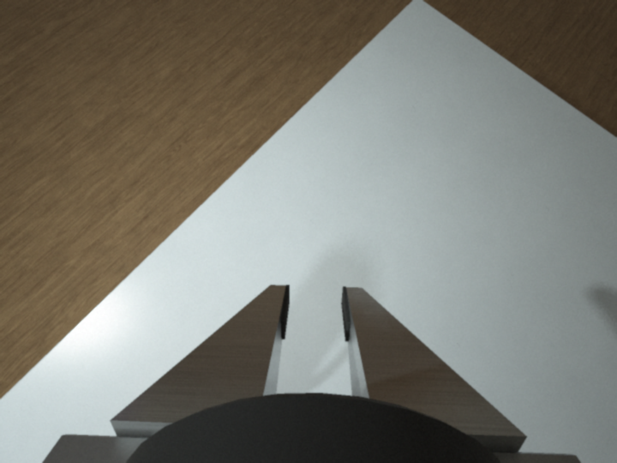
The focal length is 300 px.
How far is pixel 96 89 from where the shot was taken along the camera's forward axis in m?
1.251

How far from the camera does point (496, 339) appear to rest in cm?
35.8

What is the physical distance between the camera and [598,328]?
1.217 feet

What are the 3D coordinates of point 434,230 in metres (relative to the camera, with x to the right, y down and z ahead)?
(0.161, -0.002, 0.386)

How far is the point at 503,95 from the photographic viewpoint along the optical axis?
0.447 metres

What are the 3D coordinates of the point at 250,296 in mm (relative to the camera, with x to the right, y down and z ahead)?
(-67, 75, 348)

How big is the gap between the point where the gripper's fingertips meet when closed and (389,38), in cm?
48.4

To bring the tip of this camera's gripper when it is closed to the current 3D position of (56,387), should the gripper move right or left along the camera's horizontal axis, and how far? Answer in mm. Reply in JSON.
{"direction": "left", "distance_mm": 261}

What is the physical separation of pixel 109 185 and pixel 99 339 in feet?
3.391

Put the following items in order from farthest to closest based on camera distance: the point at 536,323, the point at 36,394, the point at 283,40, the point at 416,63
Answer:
the point at 283,40 → the point at 416,63 → the point at 536,323 → the point at 36,394

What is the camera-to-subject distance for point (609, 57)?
1.520 m

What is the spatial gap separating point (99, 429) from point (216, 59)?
1.421 metres

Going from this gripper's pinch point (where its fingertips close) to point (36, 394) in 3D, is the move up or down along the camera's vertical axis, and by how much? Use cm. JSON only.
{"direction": "down", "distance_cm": 14.3}

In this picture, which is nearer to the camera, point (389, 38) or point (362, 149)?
point (362, 149)

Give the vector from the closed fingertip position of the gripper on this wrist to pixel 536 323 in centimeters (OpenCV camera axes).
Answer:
(27.4, 8.9, 25.6)

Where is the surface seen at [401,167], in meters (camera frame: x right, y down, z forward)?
(0.125, -0.086, 0.404)

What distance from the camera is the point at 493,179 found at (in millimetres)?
411

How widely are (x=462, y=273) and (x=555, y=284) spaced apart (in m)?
0.122

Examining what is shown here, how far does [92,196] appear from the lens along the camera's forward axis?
1.140 metres

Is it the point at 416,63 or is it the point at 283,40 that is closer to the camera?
the point at 416,63

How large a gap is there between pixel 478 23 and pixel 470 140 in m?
1.547

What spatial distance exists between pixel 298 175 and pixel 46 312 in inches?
45.05

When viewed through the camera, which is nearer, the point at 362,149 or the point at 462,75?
the point at 362,149

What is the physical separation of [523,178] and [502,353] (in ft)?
0.768

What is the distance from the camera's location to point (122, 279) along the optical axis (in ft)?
3.531

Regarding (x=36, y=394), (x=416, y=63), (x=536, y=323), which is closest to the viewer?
(x=36, y=394)

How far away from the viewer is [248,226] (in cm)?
36.8
